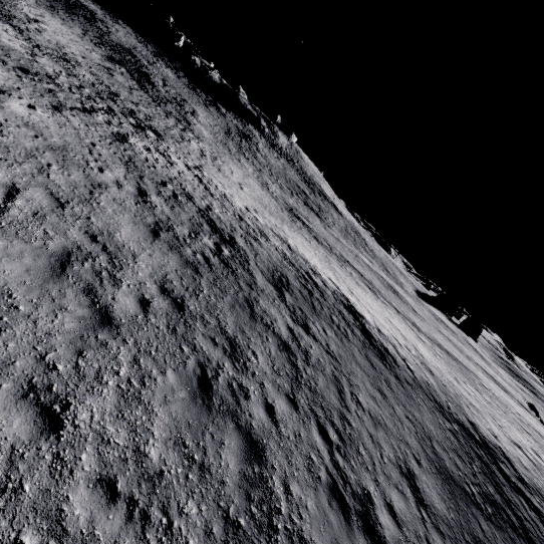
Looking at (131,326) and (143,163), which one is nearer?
(131,326)

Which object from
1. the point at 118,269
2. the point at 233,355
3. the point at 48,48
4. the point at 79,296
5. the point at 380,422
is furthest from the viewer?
the point at 48,48

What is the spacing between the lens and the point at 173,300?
8.71 metres

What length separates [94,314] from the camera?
666 centimetres

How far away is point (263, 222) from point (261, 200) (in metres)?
9.59

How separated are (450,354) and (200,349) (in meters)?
33.6

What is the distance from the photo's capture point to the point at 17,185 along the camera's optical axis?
784 centimetres

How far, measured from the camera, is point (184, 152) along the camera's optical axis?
25.1 m

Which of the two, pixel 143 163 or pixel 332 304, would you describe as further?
pixel 332 304

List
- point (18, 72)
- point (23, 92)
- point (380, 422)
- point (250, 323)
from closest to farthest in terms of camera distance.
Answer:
point (250, 323), point (380, 422), point (23, 92), point (18, 72)

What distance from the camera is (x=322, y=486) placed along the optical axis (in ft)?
24.7

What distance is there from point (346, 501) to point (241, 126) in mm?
66291

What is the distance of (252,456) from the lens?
6.85m

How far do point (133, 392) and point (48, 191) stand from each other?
6.08 meters

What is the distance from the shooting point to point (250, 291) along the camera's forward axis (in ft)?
39.9

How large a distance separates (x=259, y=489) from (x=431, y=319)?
54683 millimetres

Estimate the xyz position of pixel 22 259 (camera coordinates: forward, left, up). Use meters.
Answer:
(6.41, 4.99, 0.26)

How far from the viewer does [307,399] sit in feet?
31.3

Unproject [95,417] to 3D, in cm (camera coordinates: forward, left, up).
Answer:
(531, 287, -235)

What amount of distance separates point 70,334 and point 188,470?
10.7 feet

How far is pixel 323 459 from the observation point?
8201 millimetres

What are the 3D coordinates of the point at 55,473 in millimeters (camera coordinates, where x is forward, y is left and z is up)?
(4462, 2949, -2736)

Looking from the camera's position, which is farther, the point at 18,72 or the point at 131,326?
the point at 18,72
